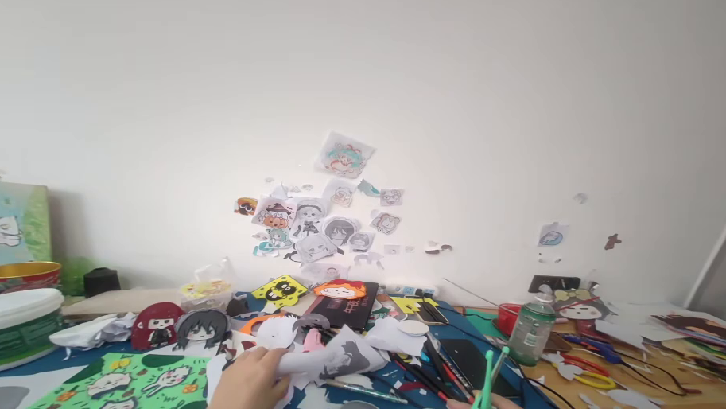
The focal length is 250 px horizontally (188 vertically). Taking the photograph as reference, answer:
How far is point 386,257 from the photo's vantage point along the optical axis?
772mm

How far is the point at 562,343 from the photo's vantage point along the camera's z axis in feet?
2.103

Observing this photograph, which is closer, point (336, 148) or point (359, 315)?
point (359, 315)

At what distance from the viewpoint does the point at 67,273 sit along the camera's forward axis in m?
0.624

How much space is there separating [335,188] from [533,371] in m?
0.773

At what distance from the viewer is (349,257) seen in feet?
2.468

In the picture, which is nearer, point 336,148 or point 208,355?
point 208,355

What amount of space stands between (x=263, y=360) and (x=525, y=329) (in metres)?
0.563

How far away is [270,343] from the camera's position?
442mm

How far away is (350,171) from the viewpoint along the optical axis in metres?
0.717

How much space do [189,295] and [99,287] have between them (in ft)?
1.314

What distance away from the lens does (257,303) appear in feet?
2.044

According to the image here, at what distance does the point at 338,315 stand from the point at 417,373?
207mm

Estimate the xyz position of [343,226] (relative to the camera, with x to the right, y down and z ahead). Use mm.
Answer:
(-58, 85, 735)

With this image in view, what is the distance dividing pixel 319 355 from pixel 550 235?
0.914 m

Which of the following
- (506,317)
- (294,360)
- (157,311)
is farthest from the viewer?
(506,317)

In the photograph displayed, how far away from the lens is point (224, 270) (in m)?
0.508

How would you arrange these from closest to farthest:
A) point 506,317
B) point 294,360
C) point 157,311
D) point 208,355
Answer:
point 294,360
point 208,355
point 157,311
point 506,317

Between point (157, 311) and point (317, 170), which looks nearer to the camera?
point (157, 311)

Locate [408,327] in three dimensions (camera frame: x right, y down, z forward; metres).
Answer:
(0.101, 0.363, 0.525)

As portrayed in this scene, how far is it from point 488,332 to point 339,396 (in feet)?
1.604

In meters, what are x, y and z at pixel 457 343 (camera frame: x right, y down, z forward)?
(0.213, 0.415, 0.531)

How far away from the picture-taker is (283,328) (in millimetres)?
487
